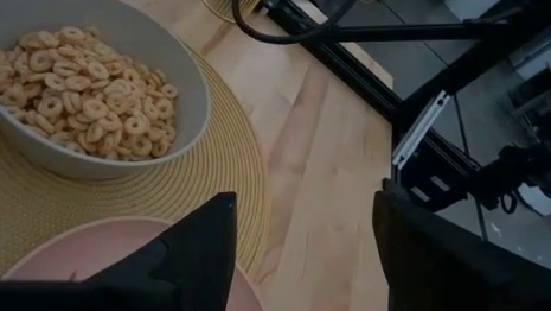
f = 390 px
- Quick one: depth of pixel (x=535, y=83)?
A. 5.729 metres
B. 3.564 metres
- A. 5.729 metres
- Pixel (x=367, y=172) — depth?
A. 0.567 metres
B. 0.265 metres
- A. 0.567 metres
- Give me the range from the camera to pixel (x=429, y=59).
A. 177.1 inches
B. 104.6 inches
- A. 177.1 inches
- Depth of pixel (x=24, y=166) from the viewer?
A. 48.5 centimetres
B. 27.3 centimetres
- B. 27.3 centimetres
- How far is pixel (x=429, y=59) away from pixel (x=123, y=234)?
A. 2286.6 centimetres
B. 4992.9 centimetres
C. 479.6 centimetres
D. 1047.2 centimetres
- C. 479.6 centimetres
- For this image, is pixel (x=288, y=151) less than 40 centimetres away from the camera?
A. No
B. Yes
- A. No
